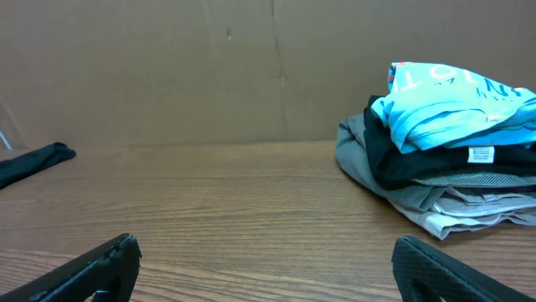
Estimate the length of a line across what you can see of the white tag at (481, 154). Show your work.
Real span ≈ 2.5 cm
Opposite edges: (469, 154), (493, 154)
Apparent span = 493 - 469 = 24 px
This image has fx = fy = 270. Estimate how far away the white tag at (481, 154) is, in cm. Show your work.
Depth = focal length · real span / apparent span = 270 · 2.5 / 24 = 28.1 cm
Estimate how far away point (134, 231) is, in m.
0.41
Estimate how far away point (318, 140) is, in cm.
63.9
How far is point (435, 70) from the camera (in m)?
0.41
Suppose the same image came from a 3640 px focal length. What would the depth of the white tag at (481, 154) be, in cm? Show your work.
Depth = focal length · real span / apparent span = 3640 · 2.5 / 24 = 379.2 cm
